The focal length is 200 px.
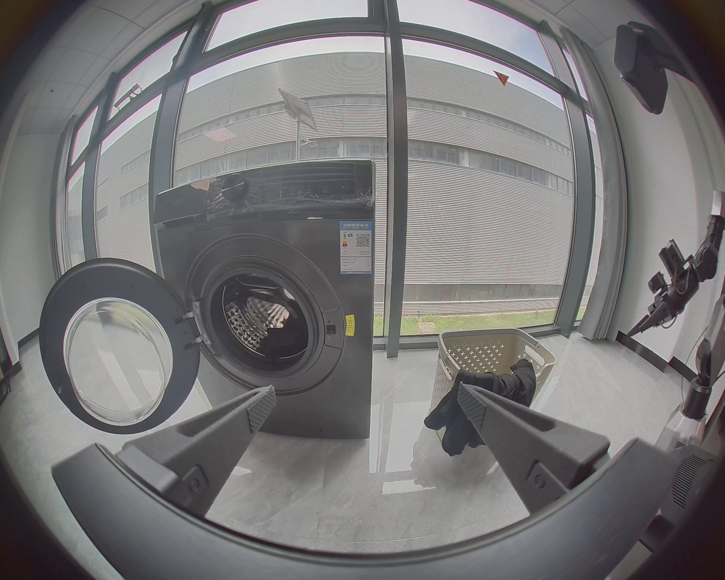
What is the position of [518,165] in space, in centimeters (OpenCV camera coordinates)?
(95.7, -75.6, 86.8)

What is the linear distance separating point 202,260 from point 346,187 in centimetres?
38.8

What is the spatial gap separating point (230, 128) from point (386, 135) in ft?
3.037

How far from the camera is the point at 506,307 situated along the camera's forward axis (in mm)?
1157

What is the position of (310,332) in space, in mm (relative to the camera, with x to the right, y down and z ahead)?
(-123, 104, 458)

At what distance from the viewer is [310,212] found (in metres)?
0.369

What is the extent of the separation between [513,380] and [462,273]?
2.508 feet

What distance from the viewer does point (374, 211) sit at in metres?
0.380

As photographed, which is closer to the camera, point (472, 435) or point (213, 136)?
point (472, 435)

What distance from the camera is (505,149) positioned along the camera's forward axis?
33.04 inches

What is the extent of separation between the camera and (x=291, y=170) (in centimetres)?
34.9

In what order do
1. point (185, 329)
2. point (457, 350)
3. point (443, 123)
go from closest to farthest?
point (185, 329) < point (457, 350) < point (443, 123)

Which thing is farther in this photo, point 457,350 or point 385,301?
point 385,301

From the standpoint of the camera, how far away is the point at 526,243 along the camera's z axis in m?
1.022

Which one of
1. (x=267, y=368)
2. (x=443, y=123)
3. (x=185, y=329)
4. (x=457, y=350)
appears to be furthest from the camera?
(x=443, y=123)

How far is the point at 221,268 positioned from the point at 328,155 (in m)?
0.813

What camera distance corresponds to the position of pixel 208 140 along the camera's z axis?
0.827 m

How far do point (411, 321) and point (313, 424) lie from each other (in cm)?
80.1

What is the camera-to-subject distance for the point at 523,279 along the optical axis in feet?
3.597

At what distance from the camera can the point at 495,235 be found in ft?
3.293

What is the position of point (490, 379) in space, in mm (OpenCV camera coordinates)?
(325, 230, 414)

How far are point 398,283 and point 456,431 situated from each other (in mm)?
675

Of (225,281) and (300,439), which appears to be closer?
(225,281)
